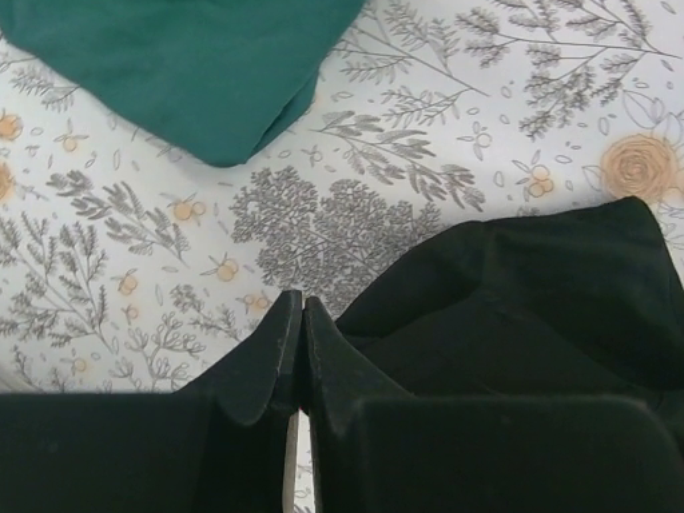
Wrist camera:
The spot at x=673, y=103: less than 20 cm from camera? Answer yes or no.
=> no
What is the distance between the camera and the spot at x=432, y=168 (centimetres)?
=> 31.0 cm
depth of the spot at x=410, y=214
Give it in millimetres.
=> 314 mm
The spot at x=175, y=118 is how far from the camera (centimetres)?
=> 28.3 cm
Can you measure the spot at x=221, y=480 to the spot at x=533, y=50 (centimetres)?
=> 31.3 cm
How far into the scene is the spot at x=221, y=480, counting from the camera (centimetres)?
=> 4.0 cm
